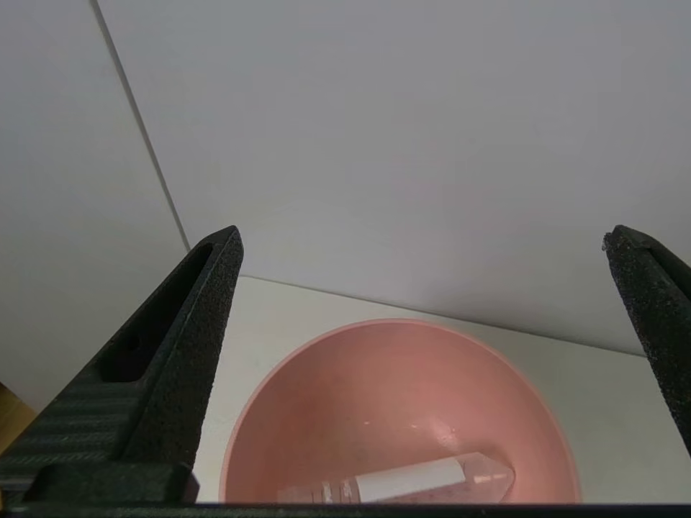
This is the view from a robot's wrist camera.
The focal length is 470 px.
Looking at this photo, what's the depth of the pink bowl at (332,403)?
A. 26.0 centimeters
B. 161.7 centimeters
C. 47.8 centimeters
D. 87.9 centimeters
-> A
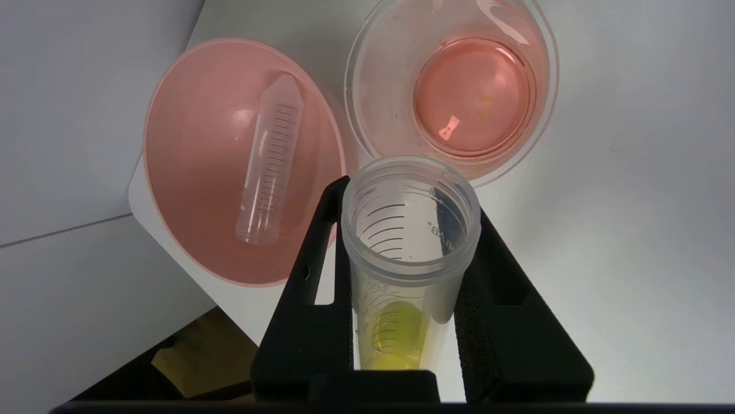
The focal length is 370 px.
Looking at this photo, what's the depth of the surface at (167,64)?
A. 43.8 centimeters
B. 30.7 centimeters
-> B
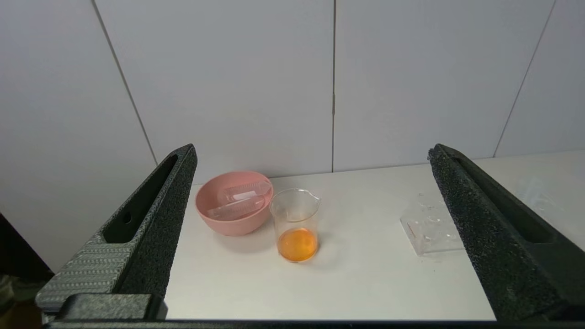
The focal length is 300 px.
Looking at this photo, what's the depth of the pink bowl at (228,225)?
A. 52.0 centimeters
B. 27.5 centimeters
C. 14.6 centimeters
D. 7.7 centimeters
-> A
